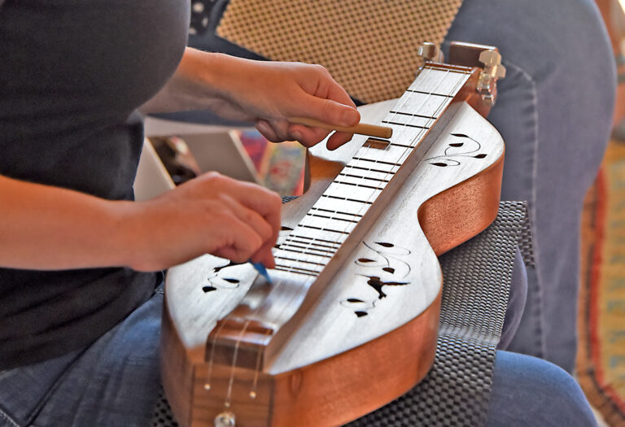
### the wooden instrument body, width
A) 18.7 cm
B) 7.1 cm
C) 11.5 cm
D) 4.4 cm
A) 18.7 cm

